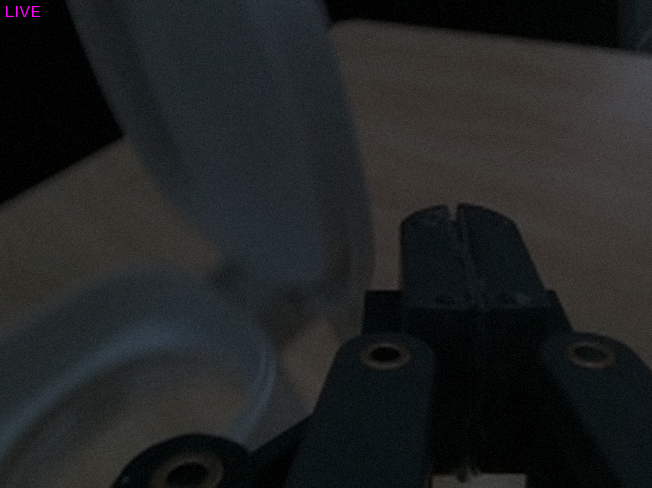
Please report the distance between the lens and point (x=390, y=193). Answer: 0.340m.
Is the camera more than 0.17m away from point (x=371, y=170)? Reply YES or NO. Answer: YES.
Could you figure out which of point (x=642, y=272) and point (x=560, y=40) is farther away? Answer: Point (x=560, y=40).
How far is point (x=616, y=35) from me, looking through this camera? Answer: 1.289m.
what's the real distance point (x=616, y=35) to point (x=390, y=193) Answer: 1.213m.
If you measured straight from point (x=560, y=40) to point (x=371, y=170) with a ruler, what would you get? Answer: 1.167m.
